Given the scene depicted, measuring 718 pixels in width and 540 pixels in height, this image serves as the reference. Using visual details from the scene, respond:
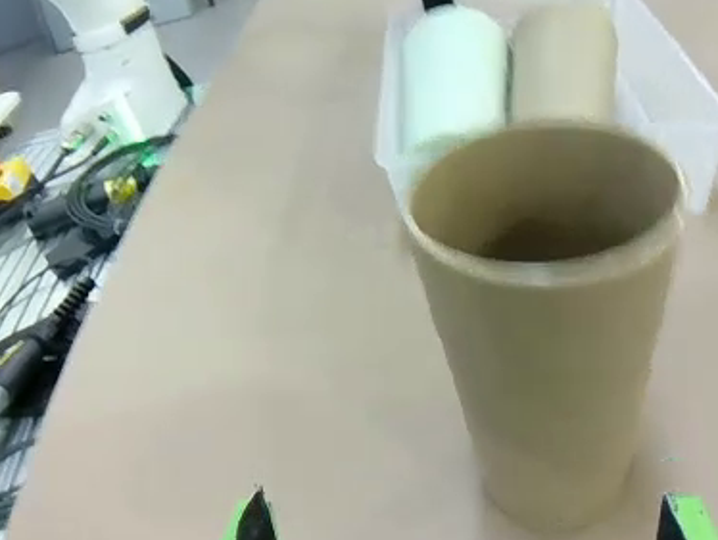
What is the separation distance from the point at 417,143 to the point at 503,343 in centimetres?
24.4

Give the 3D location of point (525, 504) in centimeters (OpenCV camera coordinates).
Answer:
(6.6, 9.5, 26.6)

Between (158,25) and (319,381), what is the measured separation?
12.720 feet

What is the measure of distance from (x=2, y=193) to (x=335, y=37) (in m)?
0.50

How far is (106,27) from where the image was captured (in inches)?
33.15

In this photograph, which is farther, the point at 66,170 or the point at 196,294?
the point at 66,170

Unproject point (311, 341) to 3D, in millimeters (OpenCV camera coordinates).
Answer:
(-27, 40, 400)

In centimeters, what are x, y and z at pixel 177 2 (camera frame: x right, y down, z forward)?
(-106.0, -150.3, 369.4)

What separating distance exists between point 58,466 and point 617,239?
0.32 meters

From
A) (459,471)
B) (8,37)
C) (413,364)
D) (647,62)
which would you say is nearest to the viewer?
(459,471)

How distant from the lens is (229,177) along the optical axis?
1.861 ft

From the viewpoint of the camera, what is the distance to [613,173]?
21.9 centimetres

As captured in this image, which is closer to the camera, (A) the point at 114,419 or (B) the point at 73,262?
(A) the point at 114,419

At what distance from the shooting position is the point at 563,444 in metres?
0.23

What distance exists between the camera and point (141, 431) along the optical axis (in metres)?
0.38

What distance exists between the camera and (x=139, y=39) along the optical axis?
876 millimetres

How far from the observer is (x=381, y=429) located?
34.0 centimetres

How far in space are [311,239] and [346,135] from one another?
0.458 feet

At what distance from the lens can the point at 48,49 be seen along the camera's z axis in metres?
4.17

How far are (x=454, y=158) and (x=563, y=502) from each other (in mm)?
140

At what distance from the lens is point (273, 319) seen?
0.42 m

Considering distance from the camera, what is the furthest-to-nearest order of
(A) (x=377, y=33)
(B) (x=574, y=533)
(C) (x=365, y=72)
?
1. (A) (x=377, y=33)
2. (C) (x=365, y=72)
3. (B) (x=574, y=533)

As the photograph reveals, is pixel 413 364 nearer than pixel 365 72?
Yes
